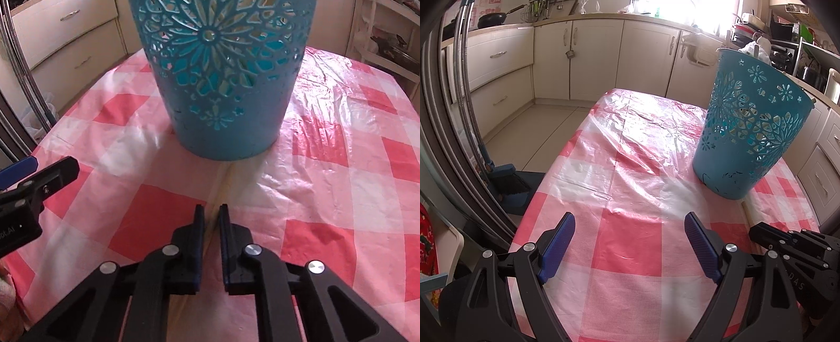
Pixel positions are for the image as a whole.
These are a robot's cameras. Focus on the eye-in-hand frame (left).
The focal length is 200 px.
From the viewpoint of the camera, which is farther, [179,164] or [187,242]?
[179,164]

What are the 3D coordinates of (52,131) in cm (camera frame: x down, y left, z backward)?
(-4.9, 20.6, -20.2)

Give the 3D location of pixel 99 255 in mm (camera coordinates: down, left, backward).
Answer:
(59, 77, -115)

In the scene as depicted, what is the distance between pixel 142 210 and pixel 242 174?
0.254ft

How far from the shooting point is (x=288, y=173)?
0.14 m

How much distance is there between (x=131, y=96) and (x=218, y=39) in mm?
184

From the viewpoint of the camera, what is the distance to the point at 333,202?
126 mm

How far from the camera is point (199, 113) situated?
12.1cm

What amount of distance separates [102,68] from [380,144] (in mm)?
1500

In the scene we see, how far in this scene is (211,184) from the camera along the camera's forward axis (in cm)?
14.5

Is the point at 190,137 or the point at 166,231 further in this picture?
the point at 190,137

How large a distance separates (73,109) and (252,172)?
0.25 meters

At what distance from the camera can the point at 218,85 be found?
0.326ft

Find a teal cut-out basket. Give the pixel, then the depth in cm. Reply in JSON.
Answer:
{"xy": [222, 57], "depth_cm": 8.5}

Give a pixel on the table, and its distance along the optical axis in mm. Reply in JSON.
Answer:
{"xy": [360, 238], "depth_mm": 106}

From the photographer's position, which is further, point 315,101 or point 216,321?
point 315,101

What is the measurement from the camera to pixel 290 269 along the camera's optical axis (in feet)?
0.25

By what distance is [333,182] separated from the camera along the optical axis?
0.446 feet

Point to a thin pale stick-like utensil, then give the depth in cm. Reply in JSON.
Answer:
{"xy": [221, 185], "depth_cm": 14.4}

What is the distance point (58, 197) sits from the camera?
145mm

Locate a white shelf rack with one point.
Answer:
(402, 11)
